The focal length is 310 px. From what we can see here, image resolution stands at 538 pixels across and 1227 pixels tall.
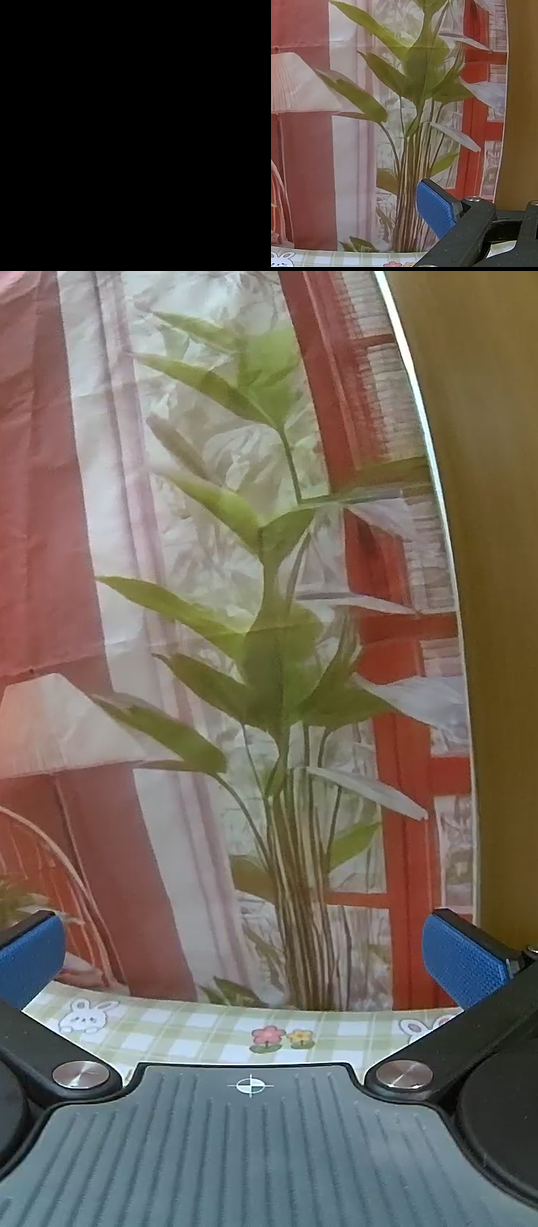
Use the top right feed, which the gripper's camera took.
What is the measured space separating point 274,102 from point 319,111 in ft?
0.305

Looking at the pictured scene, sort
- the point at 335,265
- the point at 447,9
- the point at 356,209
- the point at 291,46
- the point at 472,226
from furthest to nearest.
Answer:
1. the point at 356,209
2. the point at 335,265
3. the point at 447,9
4. the point at 291,46
5. the point at 472,226

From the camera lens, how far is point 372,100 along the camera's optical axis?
609 millimetres

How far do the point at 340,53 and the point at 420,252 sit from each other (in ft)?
1.670

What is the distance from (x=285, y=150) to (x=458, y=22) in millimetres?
450

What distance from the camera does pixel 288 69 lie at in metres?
0.545

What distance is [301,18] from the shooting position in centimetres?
52.3

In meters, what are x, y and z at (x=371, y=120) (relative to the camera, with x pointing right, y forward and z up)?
(-0.068, 0.622, 0.027)

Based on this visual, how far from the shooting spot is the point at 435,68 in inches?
24.25

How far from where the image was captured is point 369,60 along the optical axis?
0.582 m

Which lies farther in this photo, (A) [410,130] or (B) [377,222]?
(B) [377,222]

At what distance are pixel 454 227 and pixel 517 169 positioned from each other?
0.716 meters

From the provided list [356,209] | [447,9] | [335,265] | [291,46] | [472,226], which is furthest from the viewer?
[356,209]

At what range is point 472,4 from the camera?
59.6 centimetres

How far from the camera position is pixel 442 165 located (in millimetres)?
688

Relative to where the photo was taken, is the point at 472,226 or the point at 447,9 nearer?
the point at 472,226

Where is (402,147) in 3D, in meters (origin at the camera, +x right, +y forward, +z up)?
(-0.003, 0.657, -0.030)

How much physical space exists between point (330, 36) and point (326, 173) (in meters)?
0.293

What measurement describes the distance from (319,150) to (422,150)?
8.66 inches

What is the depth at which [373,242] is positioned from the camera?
2.424ft

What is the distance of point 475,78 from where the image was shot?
64.2 cm

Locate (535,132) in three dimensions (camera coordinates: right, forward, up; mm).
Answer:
(336, 727, -2)
